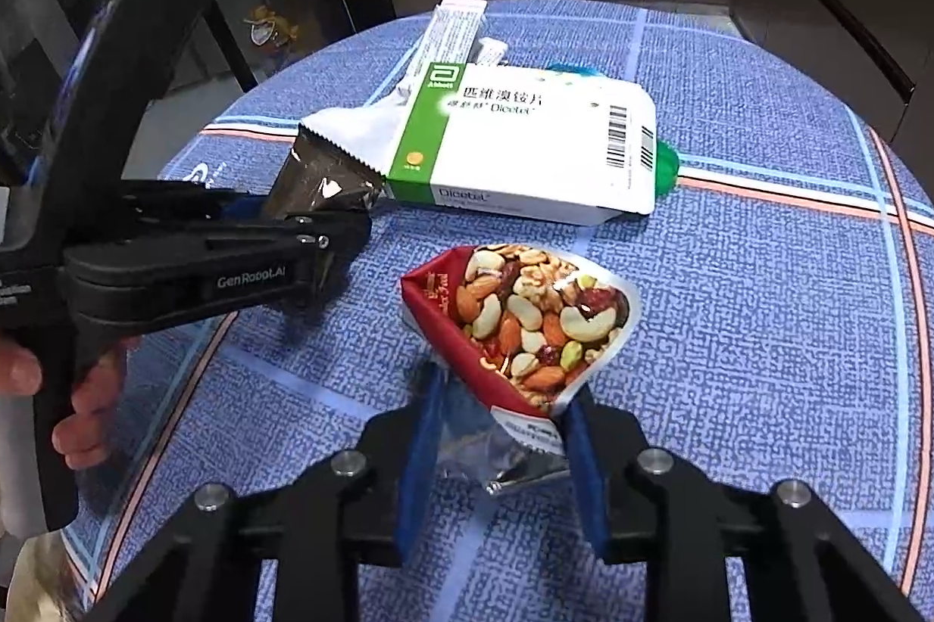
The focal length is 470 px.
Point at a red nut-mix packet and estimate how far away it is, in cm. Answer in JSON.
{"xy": [521, 321], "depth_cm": 11.9}
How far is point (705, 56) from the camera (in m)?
0.280
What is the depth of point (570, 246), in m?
0.205
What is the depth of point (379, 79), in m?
0.322
